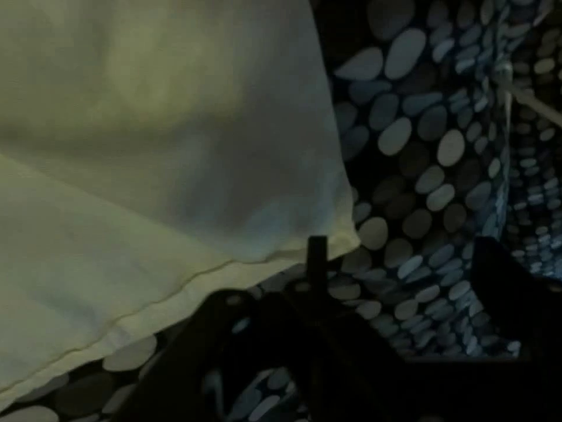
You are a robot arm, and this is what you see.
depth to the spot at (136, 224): 18.0 centimetres
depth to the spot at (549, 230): 41.3 centimetres
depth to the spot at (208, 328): 10.4 centimetres
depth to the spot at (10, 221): 16.1 centimetres
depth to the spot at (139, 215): 17.7 centimetres
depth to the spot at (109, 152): 15.5 centimetres
